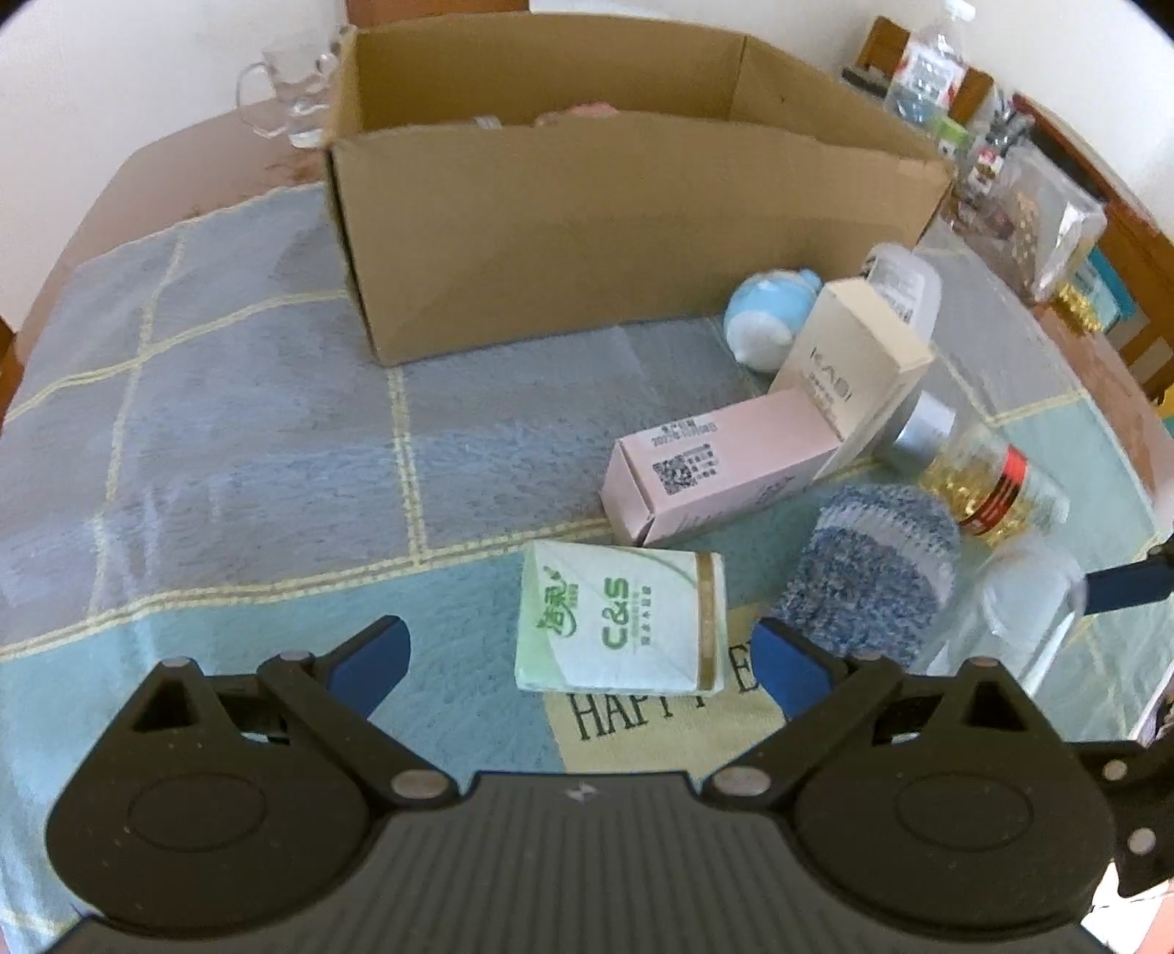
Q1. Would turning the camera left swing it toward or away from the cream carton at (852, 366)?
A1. away from

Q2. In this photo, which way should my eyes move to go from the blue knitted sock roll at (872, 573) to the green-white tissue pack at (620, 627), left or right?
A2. left

